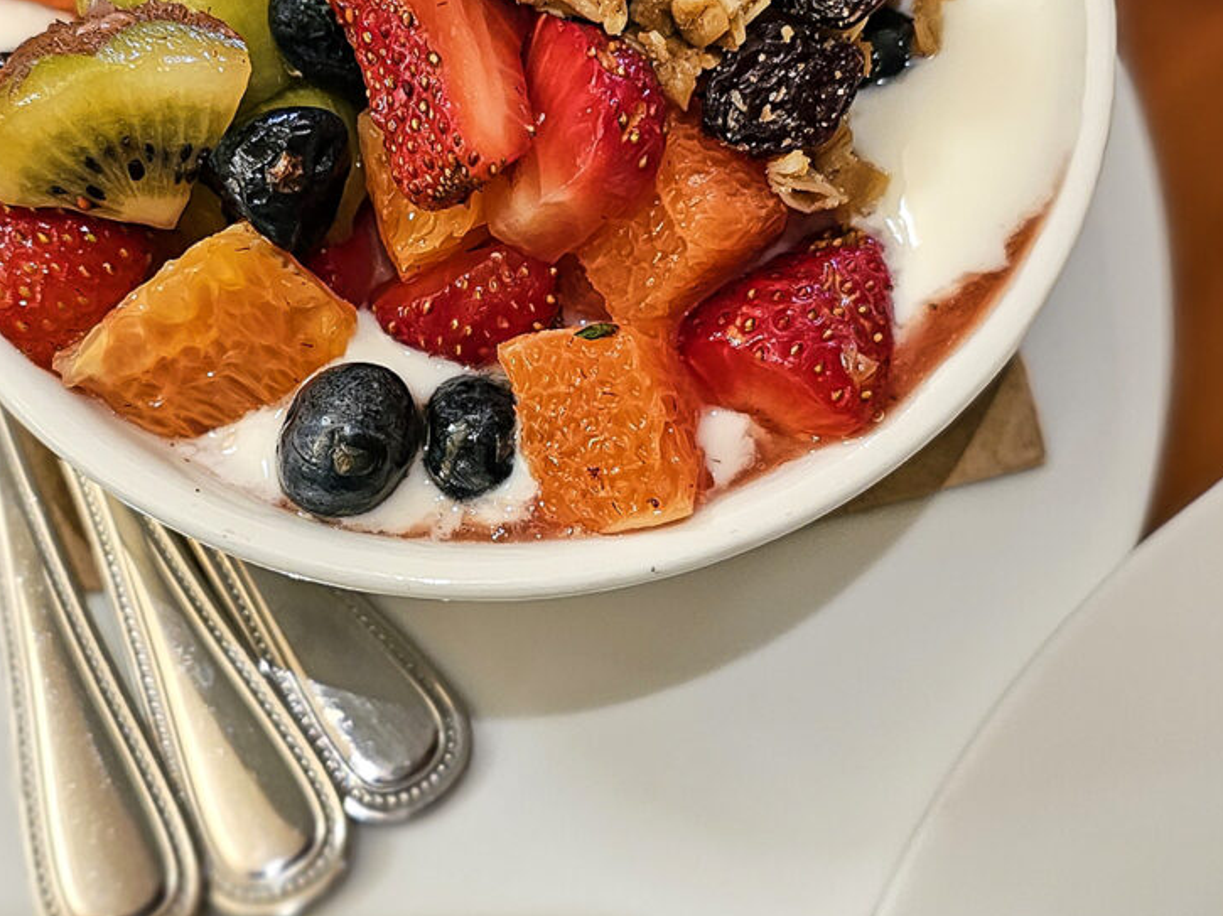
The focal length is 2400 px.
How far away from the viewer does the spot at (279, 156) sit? That's 266 millimetres.
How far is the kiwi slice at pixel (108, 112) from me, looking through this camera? The camera is 262 millimetres from the kiwi slice at pixel (108, 112).
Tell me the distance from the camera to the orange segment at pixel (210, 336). Estimated at 267 millimetres.
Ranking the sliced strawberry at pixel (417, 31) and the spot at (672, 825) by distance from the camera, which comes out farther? I think the spot at (672, 825).
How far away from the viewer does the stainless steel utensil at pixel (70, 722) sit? About 299 millimetres.
